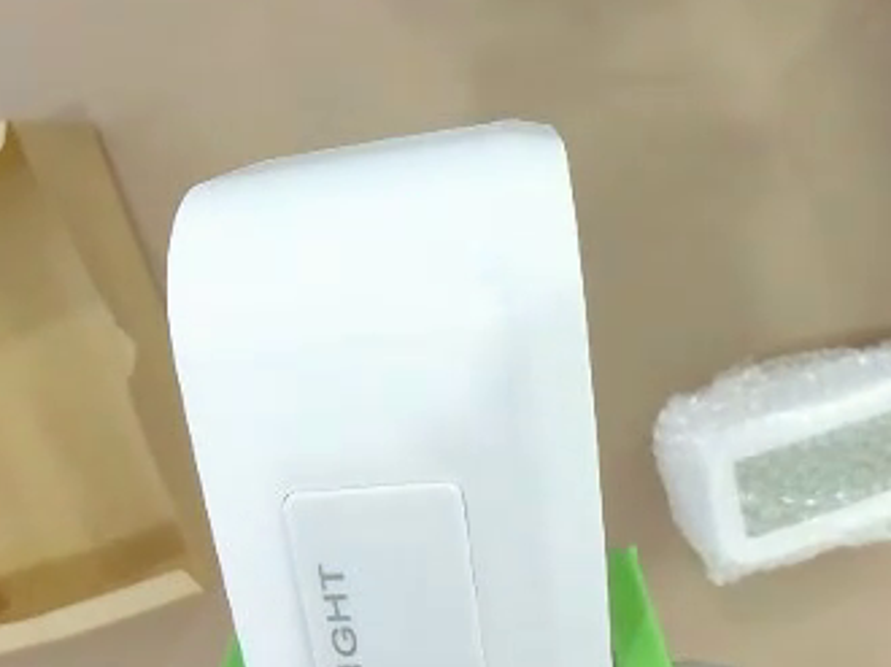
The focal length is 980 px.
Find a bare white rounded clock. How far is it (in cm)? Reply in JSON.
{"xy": [373, 382], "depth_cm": 10.3}
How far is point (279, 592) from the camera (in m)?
0.11
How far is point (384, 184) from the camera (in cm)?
10.2
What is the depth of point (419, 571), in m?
0.11
